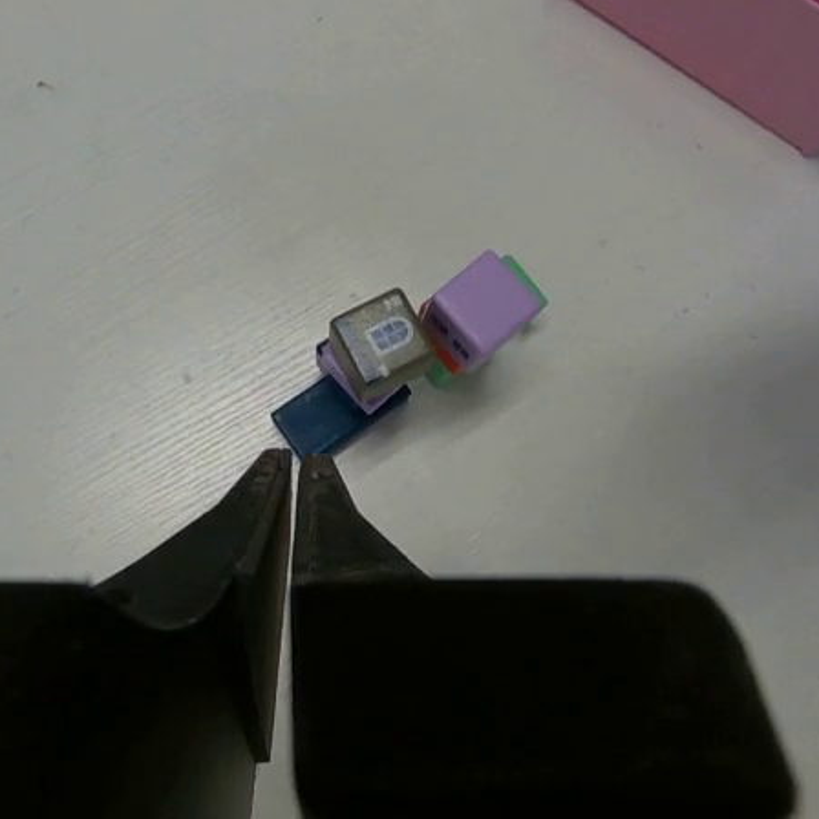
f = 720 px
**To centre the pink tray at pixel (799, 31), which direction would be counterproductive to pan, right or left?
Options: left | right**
left

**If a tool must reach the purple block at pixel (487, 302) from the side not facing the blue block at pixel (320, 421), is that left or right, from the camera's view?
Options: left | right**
right

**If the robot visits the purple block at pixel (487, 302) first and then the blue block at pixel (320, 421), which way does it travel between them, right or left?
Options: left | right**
left

